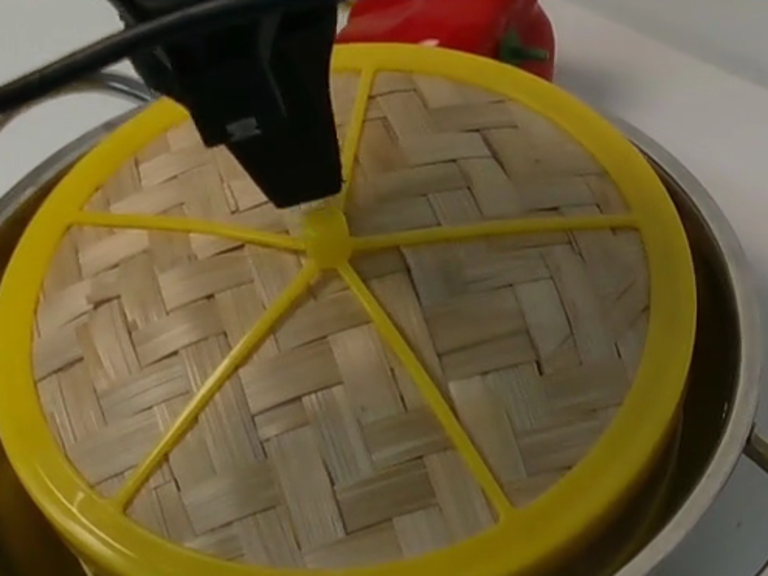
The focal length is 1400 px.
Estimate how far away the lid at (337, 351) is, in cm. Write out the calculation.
Physical size ≈ 22.1 cm
Edge pixels: (6, 451), (687, 247)
Apparent size = √((687 - 6)² + (451 - 247)²) = 711 px
Distance from the camera = focal length · physical size / apparent size = 1400 · 22.1 / 711 = 43.5 cm
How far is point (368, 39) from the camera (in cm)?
59.7
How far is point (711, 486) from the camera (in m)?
0.423
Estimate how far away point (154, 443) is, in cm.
42.2
